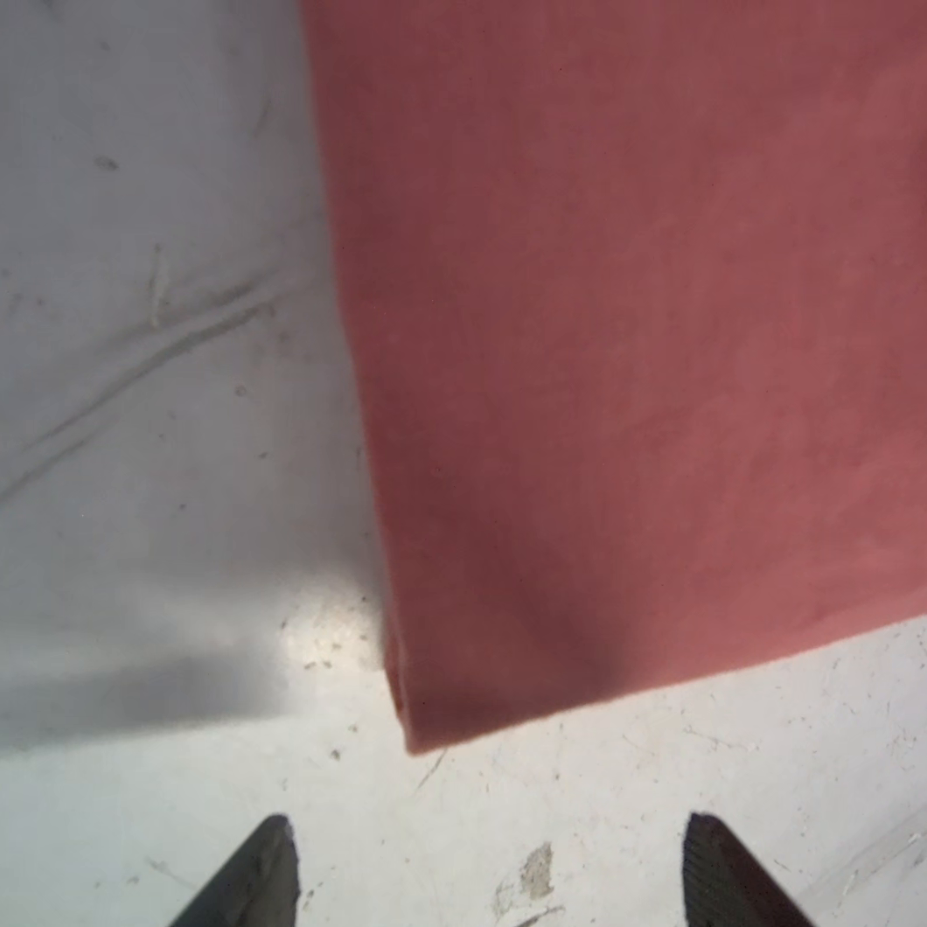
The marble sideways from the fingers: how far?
7.1 cm to the left
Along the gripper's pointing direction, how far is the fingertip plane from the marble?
About 1.3 cm
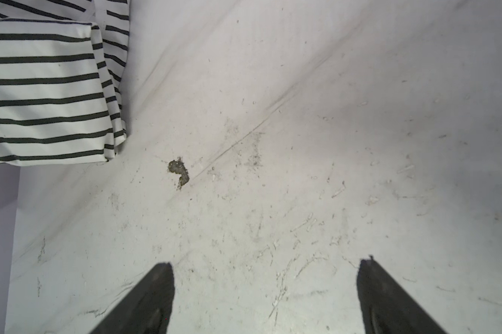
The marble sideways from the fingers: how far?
6.4 cm to the right
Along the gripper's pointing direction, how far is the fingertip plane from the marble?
About 8.3 cm
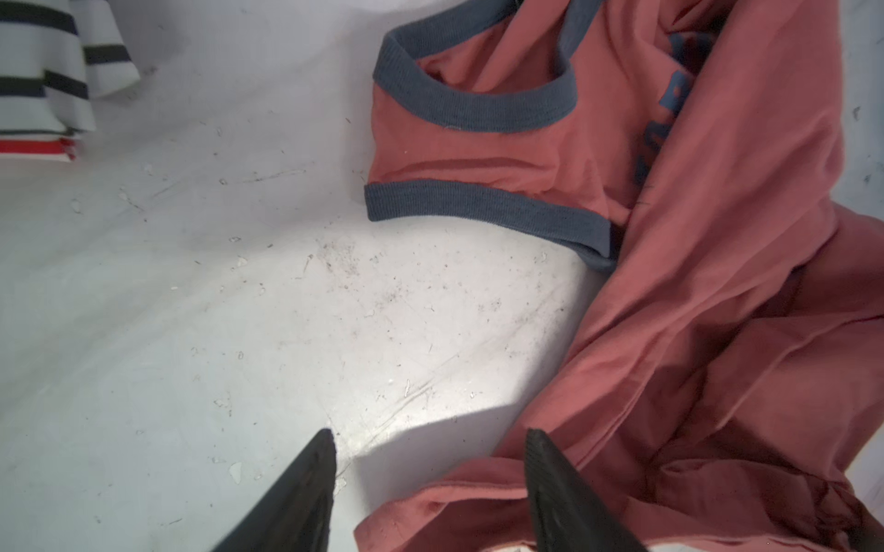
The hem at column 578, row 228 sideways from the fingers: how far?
8.3 cm to the right
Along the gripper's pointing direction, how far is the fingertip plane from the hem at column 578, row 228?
About 10.9 cm
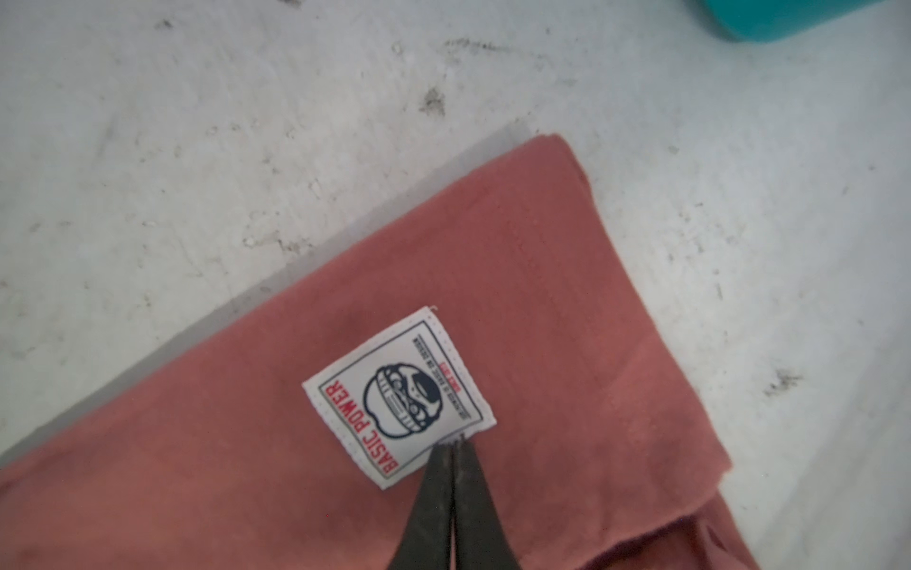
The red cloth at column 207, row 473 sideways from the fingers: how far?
7.0 cm to the left
